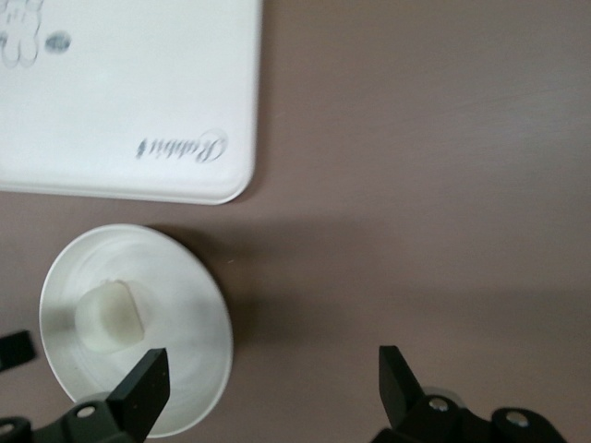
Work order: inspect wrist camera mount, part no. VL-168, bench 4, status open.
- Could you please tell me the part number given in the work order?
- VL-168
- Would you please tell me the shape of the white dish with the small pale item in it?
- Round
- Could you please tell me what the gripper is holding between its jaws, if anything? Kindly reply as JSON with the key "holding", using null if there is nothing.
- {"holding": null}
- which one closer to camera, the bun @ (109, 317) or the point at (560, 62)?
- The point at (560, 62)
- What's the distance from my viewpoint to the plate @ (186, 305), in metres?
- Approximately 0.313 m
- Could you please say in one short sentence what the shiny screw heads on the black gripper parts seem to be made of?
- The screw heads seem to be made of metal.
